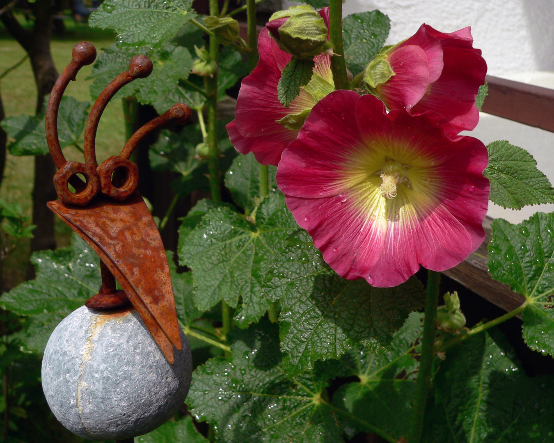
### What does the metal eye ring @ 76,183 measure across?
2.2 cm

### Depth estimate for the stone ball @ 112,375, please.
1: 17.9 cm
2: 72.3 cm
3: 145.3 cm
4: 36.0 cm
4

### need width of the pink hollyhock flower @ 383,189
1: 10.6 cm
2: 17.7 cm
1

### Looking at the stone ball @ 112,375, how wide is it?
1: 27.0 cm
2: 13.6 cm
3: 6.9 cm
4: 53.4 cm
3

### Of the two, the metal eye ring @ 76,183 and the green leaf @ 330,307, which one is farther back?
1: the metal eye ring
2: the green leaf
2

